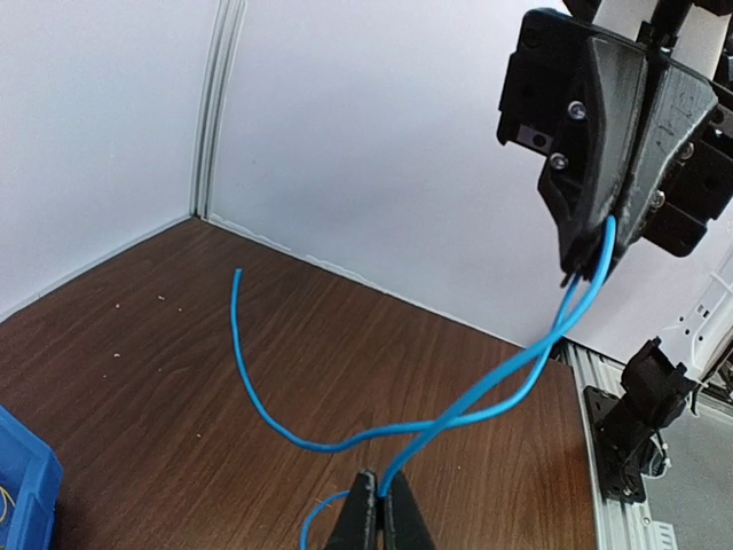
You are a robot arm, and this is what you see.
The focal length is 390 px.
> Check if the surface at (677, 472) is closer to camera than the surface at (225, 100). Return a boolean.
True
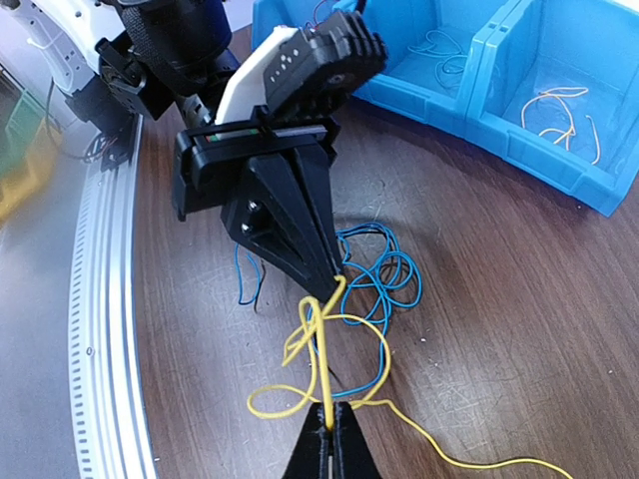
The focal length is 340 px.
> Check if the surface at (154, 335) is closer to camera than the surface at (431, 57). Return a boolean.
True
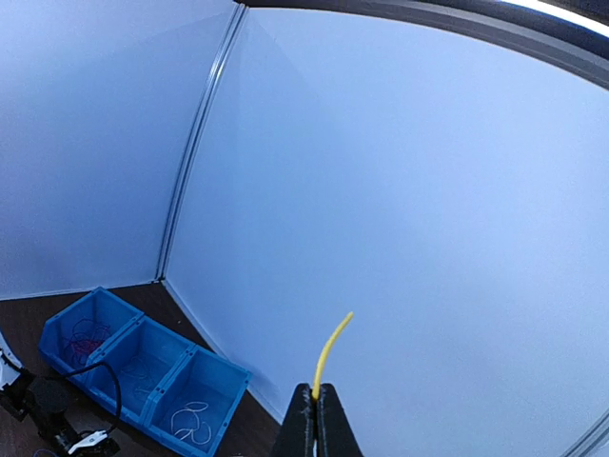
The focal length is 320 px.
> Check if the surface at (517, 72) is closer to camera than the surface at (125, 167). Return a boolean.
True
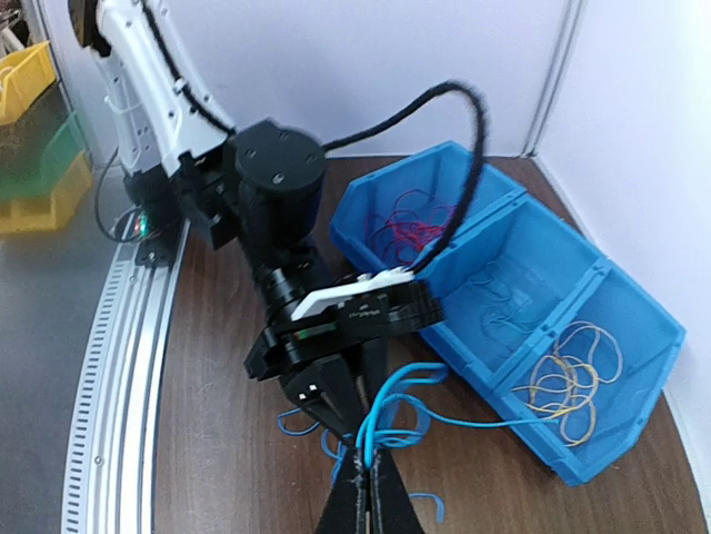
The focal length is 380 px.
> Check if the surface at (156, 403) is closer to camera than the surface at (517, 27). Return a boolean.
True
